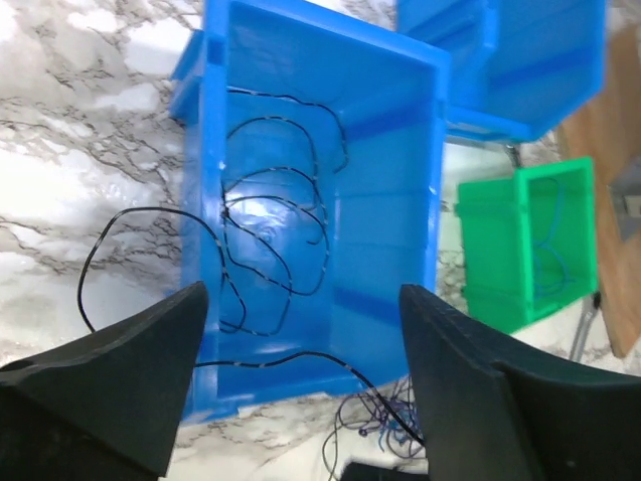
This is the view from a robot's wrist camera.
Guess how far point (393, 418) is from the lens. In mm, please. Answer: Depth: 387 millimetres.
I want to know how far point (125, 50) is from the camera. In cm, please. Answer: Looks like 25.9 centimetres.
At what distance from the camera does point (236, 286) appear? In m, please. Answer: It's roughly 0.300 metres from the lens.
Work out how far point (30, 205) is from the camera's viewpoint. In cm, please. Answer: Close to 23.8 centimetres.
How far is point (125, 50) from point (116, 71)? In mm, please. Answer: Roughly 16 millimetres in a straight line.
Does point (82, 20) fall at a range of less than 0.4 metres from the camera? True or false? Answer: true
